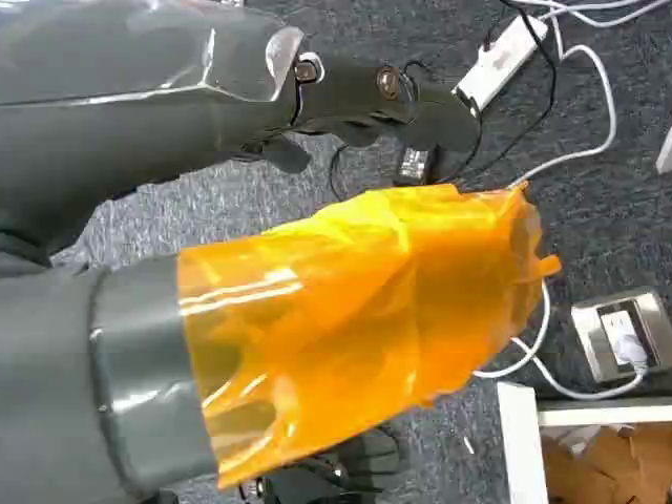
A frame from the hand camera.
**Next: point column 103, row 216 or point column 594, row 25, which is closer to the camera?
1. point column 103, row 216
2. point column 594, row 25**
2

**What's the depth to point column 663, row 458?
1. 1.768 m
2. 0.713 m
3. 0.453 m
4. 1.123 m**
3

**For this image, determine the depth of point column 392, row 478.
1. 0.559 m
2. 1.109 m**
1

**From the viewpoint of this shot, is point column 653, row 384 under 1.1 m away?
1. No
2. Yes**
2

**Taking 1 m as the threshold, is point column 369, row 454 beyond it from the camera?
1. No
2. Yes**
1

